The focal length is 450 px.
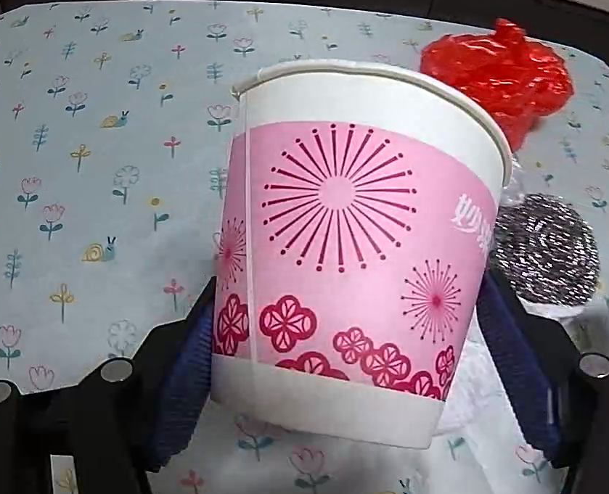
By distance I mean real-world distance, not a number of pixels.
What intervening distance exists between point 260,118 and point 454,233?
5.5cm

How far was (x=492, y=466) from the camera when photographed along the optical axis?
0.190 m

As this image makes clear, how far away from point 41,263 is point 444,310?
0.727ft

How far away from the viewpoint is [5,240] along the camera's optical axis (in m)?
0.227

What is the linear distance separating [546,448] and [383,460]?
5.40 inches

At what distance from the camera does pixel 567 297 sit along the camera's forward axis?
0.200 meters

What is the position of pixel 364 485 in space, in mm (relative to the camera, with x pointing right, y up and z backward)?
(24, -112, -185)

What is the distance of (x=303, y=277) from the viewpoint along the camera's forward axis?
0.090 m

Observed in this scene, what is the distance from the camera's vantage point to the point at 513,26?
0.214 metres

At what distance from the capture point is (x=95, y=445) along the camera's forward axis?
63 millimetres

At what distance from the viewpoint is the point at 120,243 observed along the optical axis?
235 millimetres

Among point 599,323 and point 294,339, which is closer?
point 294,339

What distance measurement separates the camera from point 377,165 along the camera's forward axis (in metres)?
0.094

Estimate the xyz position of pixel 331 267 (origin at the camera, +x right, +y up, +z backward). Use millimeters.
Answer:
(5, -4, -89)

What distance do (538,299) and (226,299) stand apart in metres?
0.169

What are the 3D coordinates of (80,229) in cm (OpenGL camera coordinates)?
(-12.9, 0.5, -23.6)

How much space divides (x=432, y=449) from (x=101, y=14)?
41.0 centimetres

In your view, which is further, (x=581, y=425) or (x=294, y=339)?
(x=294, y=339)

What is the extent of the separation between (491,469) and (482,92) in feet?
0.672

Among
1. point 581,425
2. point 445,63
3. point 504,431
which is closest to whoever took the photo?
point 581,425

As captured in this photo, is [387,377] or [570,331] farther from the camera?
[570,331]

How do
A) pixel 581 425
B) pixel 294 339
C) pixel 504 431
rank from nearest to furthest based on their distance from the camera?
pixel 581 425 → pixel 294 339 → pixel 504 431

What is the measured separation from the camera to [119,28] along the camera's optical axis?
0.324m
